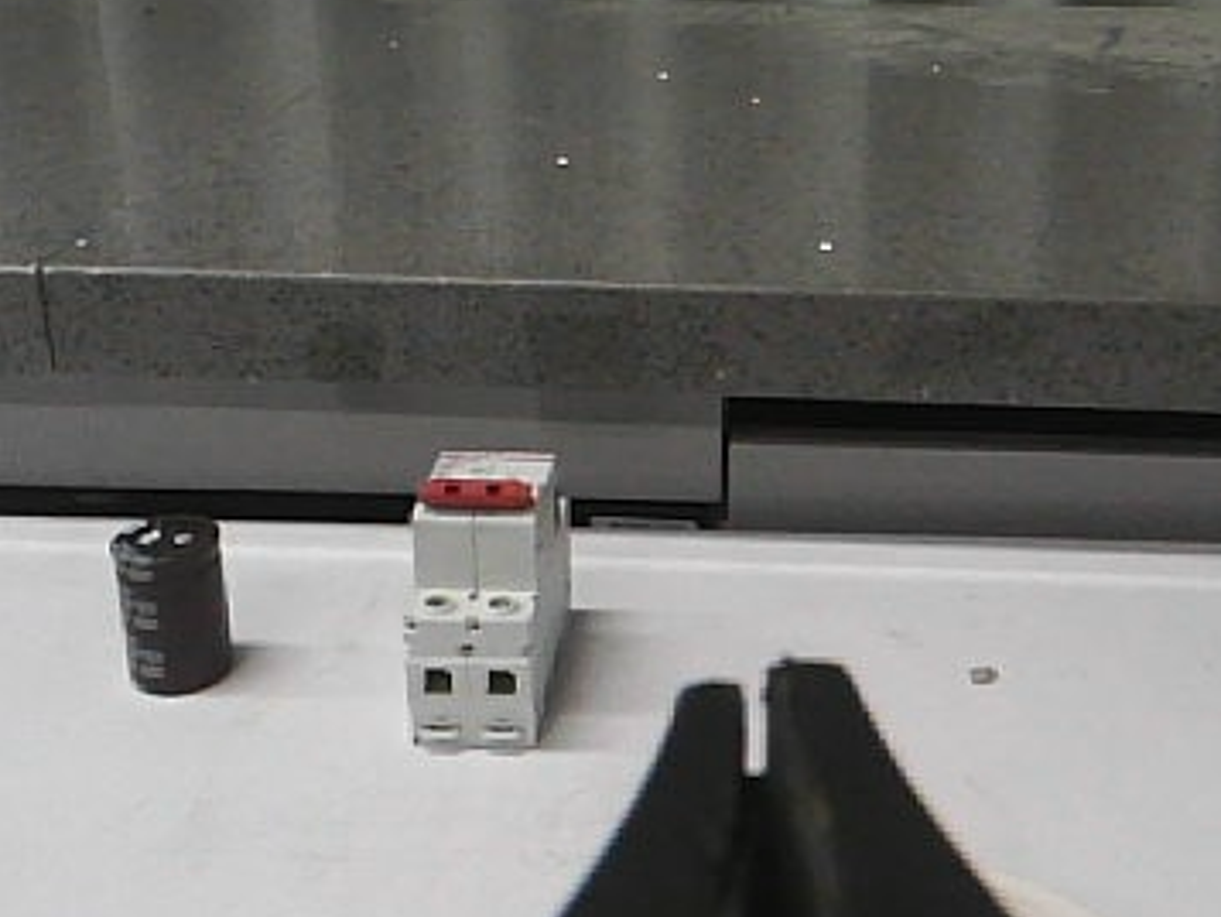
### Based on real dimensions, which is larger, the capacitor or the breaker?
breaker

### Which direction, right or left, gets the capacitor over to the breaker?
right

